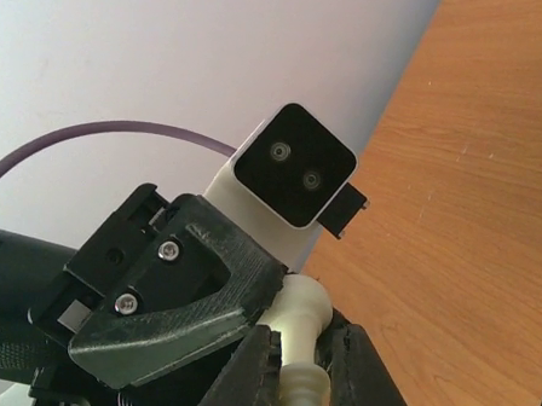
Input: I want the one farther from the camera, the point at <251, 139> or the point at <335, 4>.
Output: point at <335, 4>
Input: Report the point-to-point distance between the point at <335, 4> and the point at <260, 257>. Report lengths in inches.
Output: 23
Input: Please estimate how far the point at <18, 312> lies from the point at <251, 139>. Report lengths in inches.
Output: 5
Input: am i right that the point at <378, 100> is further from camera than the point at <312, 207>
Output: Yes.
Input: I'd like the distance from the camera to the point at <18, 312>. Report lengths in inches.
Output: 9
